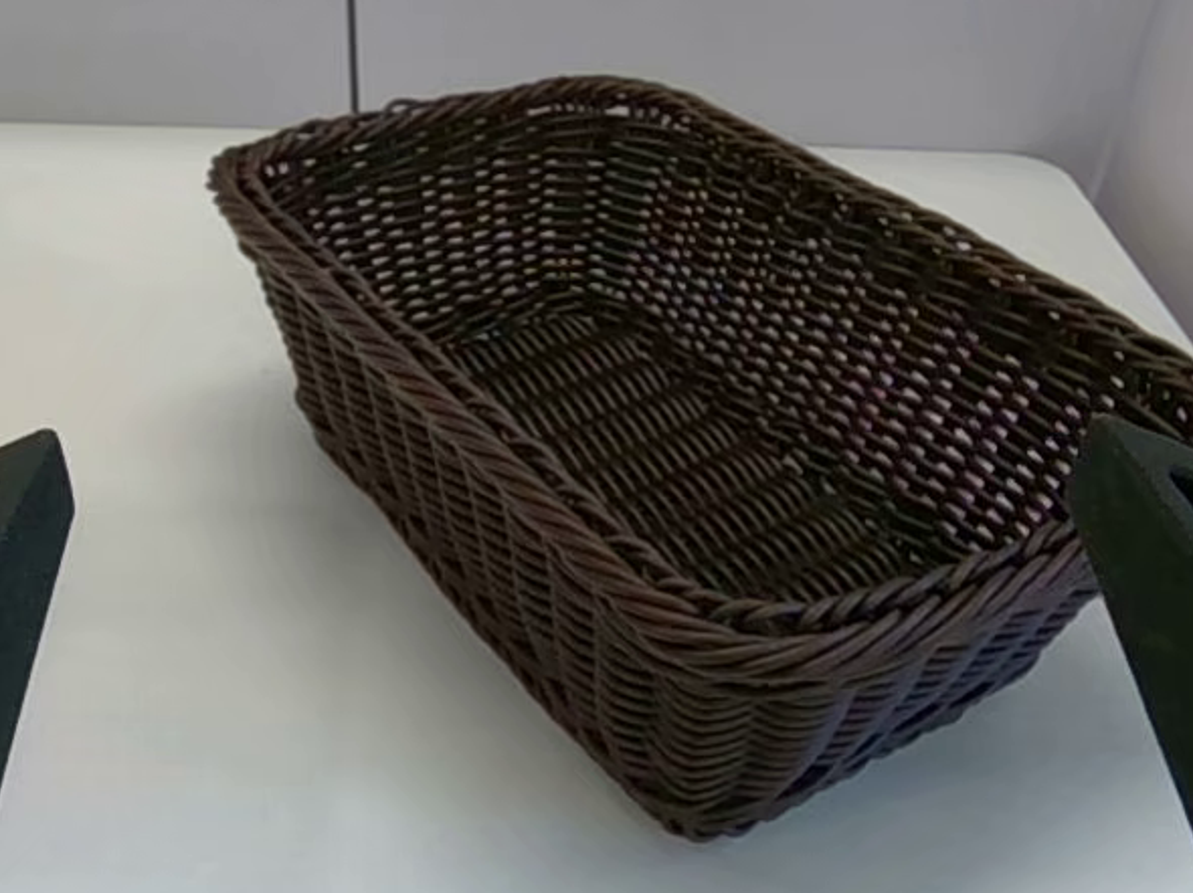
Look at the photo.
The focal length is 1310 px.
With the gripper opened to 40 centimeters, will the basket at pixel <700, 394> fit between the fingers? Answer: yes
